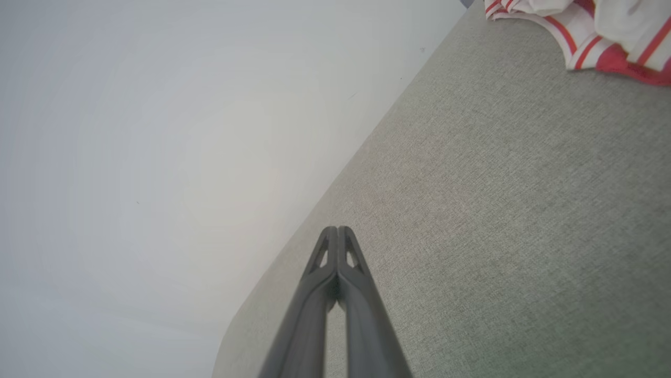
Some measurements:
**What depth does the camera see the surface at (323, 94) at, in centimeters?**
55.4 cm

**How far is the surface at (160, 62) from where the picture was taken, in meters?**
0.473 m

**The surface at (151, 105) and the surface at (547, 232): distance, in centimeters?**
64.2 cm

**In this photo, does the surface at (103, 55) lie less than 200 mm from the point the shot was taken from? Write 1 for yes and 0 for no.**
0

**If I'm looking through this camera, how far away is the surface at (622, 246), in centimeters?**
10.5 cm

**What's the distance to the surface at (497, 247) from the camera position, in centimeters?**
15.0 cm

